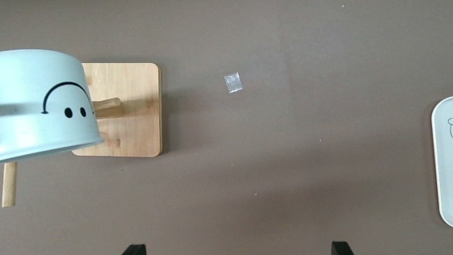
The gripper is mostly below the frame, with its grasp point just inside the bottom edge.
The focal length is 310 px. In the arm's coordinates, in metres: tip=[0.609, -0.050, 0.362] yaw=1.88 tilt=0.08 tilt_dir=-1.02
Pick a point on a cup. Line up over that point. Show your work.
Cup: pixel (41, 115)
Spot straight below the gripper: (272, 145)
Offset right in the image ≈ -0.179 m
Offset up in the image ≈ 0.069 m
Image right, in the arm's axes = (cos(yaw), sin(yaw)) = (cos(1.88), sin(1.88)) = (-0.304, 0.953)
Image up, in the arm's axes = (-sin(yaw), cos(yaw)) = (-0.953, -0.304)
Move = offset right * image right + offset up * image up = -0.179 * (-0.304, 0.953) + 0.069 * (-0.953, -0.304) = (-0.011, -0.192) m
Target = tip + move = (0.609, -0.050) + (-0.011, -0.192) = (0.598, -0.242) m
Distance to move = sqrt((-0.011)^2 + (-0.192)^2) = 0.192 m
Lined up before moving (within 0.02 m)? 0.192 >= 0.02, so no
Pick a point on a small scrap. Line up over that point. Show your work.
Small scrap: pixel (233, 81)
Spot straight below the gripper: (272, 145)
Offset right in the image ≈ -0.062 m
Offset up in the image ≈ 0.107 m
Image right, in the arm's axes = (cos(yaw), sin(yaw)) = (cos(1.88), sin(1.88)) = (-0.304, 0.953)
Image up, in the arm's axes = (-sin(yaw), cos(yaw)) = (-0.953, -0.304)
Move = offset right * image right + offset up * image up = -0.062 * (-0.304, 0.953) + 0.107 * (-0.953, -0.304) = (-0.083, -0.092) m
Target = tip + move = (0.609, -0.050) + (-0.083, -0.092) = (0.526, -0.142) m
Distance to move = sqrt((-0.083)^2 + (-0.092)^2) = 0.124 m
Lined up before moving (within 0.02 m)? 0.124 >= 0.02, so no
